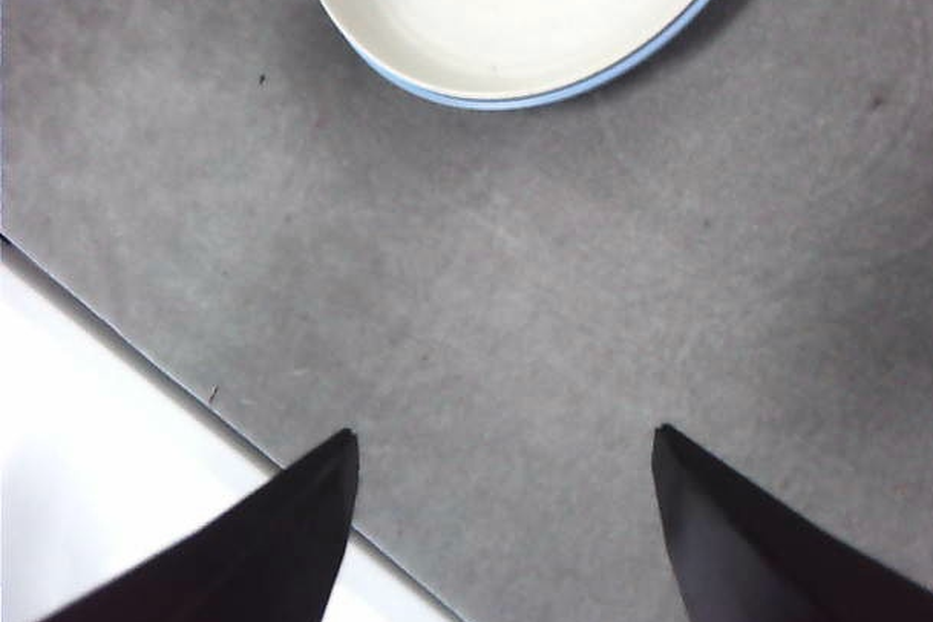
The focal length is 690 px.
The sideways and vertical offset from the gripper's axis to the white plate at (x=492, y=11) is 5 millimeters left and 74 millimeters up.
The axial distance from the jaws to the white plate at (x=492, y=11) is 226 millimeters.
